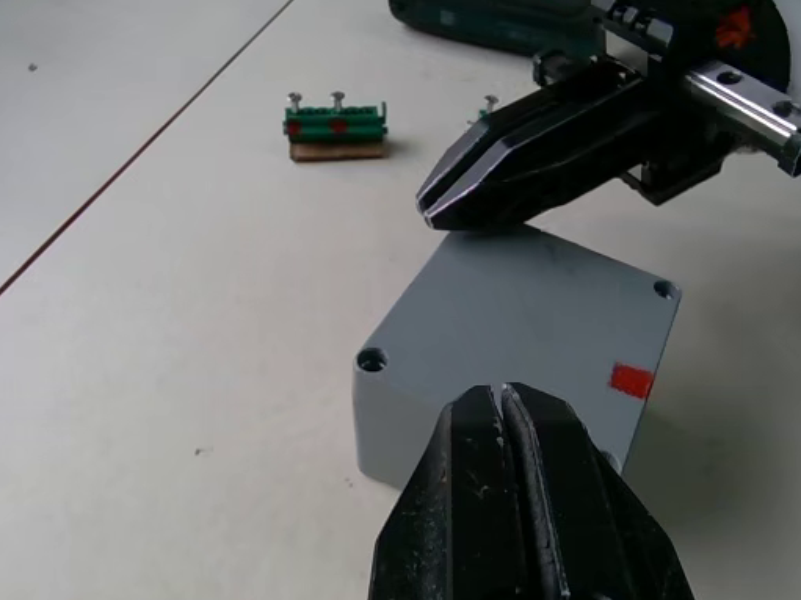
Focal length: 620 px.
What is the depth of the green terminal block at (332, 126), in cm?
28.5
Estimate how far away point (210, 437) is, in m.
0.200
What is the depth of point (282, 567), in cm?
17.7
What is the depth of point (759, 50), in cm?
17.2
